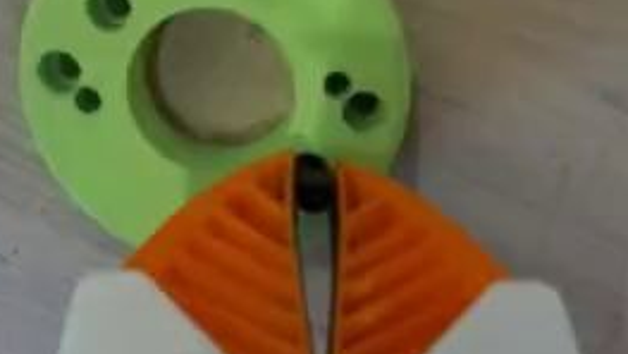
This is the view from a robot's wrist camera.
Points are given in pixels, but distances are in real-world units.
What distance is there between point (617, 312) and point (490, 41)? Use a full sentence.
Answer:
From point (617, 312) to point (490, 41) it is 8.3cm.
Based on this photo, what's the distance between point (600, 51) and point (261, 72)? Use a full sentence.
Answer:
From point (600, 51) to point (261, 72) it is 8.4cm.
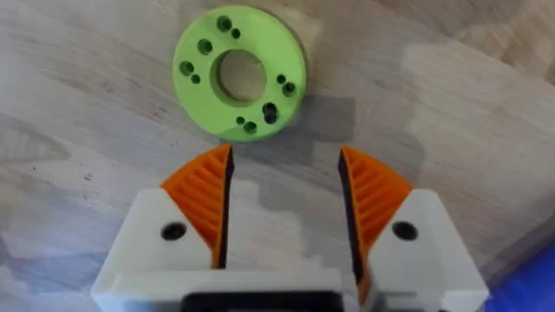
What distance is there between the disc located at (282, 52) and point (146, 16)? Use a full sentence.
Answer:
From the disc located at (282, 52) to point (146, 16) it is 10.2cm.
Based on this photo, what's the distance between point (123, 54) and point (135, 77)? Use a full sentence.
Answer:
From point (123, 54) to point (135, 77) it is 1.8cm.
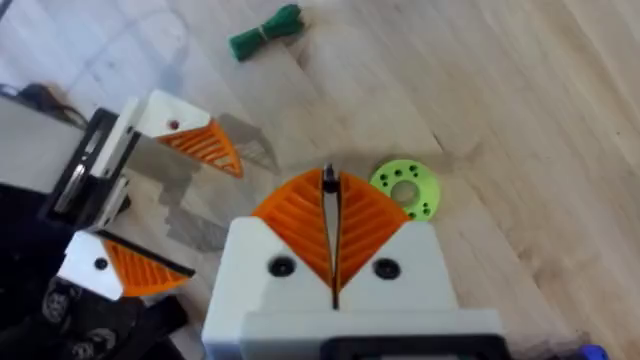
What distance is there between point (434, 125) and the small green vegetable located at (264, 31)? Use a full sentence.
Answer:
From point (434, 125) to the small green vegetable located at (264, 31) it is 24.9cm.
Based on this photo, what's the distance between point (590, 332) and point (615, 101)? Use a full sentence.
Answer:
From point (590, 332) to point (615, 101) it is 30.5cm.
